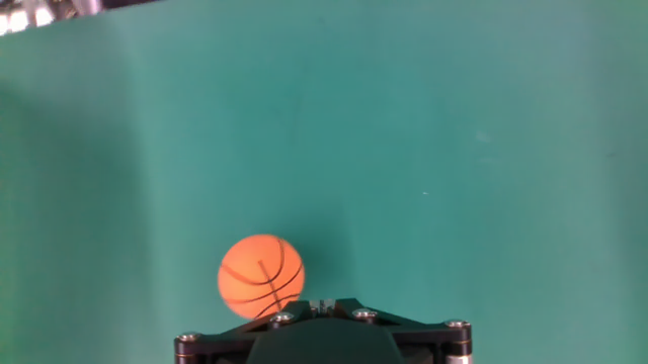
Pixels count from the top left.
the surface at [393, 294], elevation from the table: 0.00m
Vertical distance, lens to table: 0.35m
